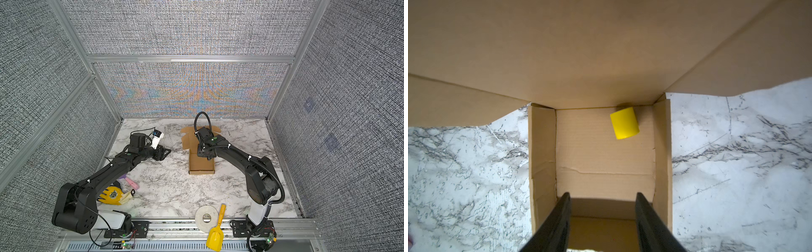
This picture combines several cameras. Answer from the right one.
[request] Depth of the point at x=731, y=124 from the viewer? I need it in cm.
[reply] 17.6
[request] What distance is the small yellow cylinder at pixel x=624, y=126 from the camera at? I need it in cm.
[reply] 16.6
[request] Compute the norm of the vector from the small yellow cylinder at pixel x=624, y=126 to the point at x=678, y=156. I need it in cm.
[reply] 8.7
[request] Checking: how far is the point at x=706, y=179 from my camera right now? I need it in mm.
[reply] 182
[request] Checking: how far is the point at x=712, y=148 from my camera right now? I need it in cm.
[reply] 18.0
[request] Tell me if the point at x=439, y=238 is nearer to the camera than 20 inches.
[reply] yes
